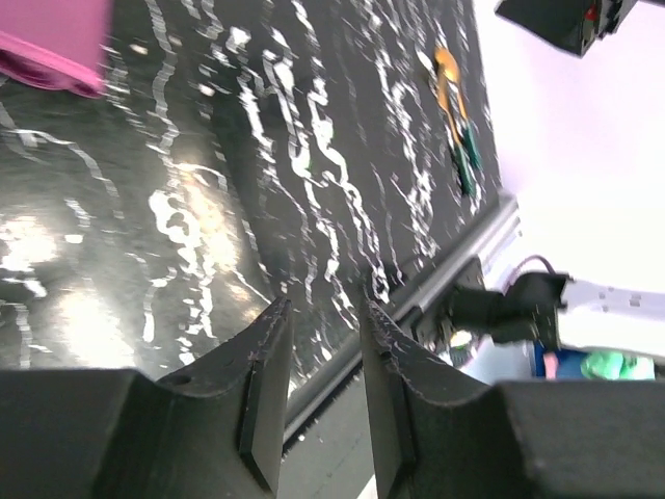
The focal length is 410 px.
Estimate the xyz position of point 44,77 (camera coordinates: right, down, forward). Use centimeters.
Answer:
(-14.8, -9.0, 20.4)

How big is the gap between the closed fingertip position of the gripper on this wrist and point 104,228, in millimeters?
171

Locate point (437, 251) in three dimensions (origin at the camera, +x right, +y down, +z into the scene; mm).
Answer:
(141, -3, 550)

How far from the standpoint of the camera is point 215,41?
0.294 m

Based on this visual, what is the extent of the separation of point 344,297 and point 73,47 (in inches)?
11.49

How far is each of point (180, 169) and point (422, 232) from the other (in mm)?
326

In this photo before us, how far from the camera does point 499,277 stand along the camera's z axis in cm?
70.9

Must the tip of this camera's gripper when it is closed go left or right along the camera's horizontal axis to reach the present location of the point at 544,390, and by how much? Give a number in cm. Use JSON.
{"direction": "right", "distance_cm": 1.9}

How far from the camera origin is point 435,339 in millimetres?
532

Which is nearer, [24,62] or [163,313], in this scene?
[24,62]

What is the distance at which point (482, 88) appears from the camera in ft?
2.094

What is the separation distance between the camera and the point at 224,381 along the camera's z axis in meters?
0.072

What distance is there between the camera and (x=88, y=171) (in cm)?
23.7

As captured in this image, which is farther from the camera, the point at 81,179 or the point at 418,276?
the point at 418,276

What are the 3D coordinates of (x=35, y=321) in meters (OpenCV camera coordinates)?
(-0.164, 0.038, 0.220)

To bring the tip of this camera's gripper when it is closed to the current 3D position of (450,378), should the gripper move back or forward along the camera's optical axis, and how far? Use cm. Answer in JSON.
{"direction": "back", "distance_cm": 7.4}

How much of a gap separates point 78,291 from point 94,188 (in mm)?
61

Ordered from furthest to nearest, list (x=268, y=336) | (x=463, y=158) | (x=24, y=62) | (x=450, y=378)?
(x=463, y=158)
(x=24, y=62)
(x=268, y=336)
(x=450, y=378)

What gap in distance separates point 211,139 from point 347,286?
7.71 inches

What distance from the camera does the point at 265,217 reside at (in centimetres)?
33.4

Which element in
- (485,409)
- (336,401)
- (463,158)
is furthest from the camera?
(463,158)

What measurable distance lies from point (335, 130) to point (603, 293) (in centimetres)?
33.6

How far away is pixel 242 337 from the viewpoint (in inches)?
3.96

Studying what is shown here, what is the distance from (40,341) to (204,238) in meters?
0.116

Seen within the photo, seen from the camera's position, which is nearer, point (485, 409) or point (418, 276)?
point (485, 409)

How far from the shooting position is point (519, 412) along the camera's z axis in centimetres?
3.2

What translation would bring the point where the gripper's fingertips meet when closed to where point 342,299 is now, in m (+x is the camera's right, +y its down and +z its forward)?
(0.010, 0.027, 0.258)
